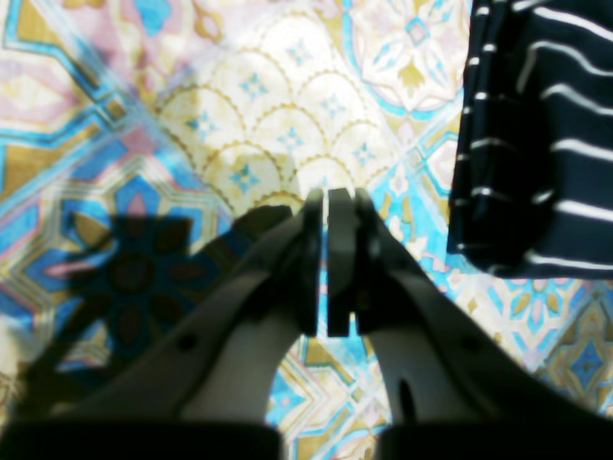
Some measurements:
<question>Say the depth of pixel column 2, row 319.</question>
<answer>Approx. 14.1 centimetres.</answer>
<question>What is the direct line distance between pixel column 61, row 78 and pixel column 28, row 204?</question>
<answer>Approx. 4.9 centimetres.</answer>
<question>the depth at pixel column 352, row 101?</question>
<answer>Approx. 17.2 centimetres.</answer>
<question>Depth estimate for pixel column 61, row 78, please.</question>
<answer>Approx. 14.0 centimetres.</answer>
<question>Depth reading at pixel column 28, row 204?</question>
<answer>Approx. 14.0 centimetres.</answer>
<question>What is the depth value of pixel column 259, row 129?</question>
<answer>Approx. 16.2 centimetres.</answer>
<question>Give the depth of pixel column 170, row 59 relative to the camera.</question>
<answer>Approx. 14.9 centimetres.</answer>
